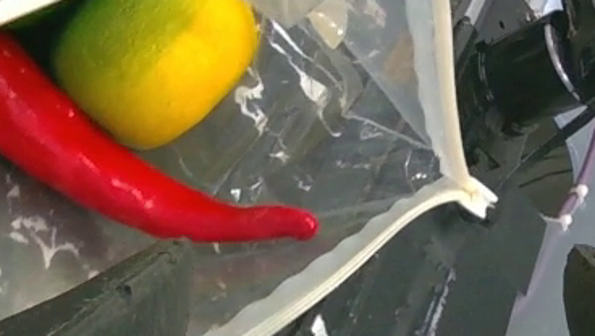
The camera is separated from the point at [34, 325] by 102 mm.
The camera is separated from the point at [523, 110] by 428 mm.
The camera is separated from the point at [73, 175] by 237 mm.
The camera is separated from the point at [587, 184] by 510 mm.
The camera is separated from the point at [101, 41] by 235 mm.
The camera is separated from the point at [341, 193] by 352 mm.
